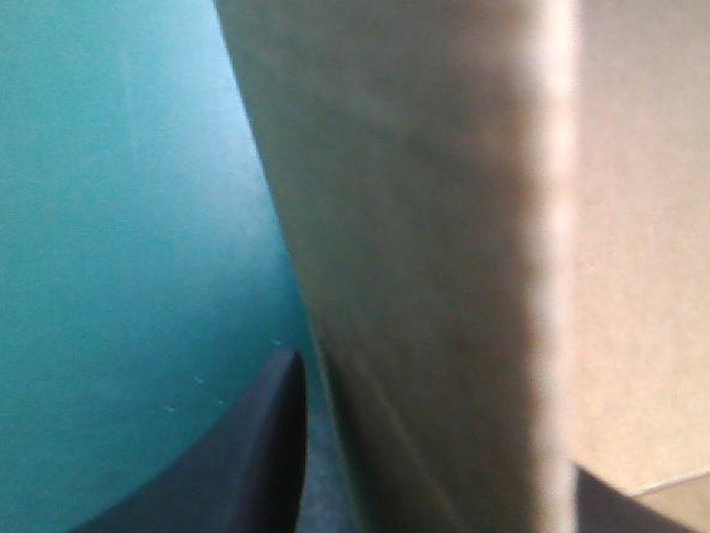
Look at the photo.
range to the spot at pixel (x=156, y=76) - 21.2 cm
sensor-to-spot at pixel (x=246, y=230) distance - 21.6 cm
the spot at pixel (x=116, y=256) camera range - 20.9 cm
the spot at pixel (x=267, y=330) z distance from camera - 21.7 cm
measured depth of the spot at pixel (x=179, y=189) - 21.3 cm
